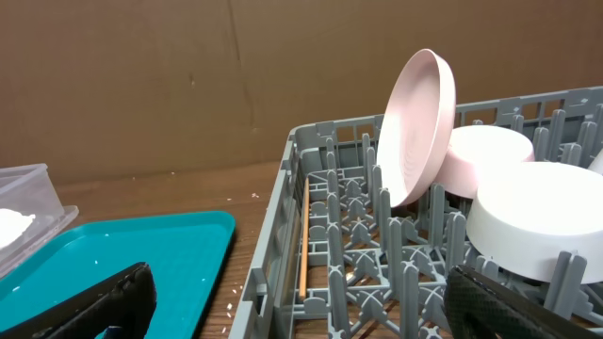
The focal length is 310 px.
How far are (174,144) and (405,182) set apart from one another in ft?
1.631

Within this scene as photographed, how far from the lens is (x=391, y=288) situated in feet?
0.935

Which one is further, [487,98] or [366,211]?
[487,98]

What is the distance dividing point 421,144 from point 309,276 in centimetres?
19.3

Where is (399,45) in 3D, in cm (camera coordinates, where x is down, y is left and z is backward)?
(-21.4, -17.5, -53.1)

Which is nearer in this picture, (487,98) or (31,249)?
(31,249)

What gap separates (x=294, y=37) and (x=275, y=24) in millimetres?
38

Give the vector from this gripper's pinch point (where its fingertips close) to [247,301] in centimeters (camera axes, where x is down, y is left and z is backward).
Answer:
(5.0, 3.2, -9.8)

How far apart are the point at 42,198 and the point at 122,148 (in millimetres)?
189

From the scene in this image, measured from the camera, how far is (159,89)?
603 millimetres

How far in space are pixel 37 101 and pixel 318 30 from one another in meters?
0.608

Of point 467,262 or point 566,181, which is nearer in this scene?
point 566,181

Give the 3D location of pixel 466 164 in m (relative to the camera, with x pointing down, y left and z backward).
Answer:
(-0.004, -0.185, -0.334)

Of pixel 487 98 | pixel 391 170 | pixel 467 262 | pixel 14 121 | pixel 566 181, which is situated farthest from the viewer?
pixel 14 121

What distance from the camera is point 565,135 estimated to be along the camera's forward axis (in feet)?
1.548

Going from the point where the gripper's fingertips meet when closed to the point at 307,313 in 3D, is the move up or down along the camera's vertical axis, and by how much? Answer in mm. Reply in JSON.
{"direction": "down", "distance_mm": 98}

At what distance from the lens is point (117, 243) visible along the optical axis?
17.94 inches

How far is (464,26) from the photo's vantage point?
0.512 meters

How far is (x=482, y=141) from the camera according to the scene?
1.163 ft

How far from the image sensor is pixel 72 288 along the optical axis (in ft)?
1.251

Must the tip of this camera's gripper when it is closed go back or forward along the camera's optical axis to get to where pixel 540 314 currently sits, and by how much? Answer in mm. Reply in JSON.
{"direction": "back", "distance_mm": 31}

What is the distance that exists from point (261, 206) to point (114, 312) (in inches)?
16.46

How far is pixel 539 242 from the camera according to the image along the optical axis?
22.7cm

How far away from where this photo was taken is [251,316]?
0.188m

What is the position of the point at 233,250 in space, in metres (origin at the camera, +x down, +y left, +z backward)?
(0.109, 0.087, -0.406)

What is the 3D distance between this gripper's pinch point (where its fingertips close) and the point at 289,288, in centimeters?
20.6

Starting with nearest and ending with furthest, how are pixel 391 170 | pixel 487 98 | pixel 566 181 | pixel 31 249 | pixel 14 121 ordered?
pixel 566 181 → pixel 391 170 → pixel 31 249 → pixel 487 98 → pixel 14 121
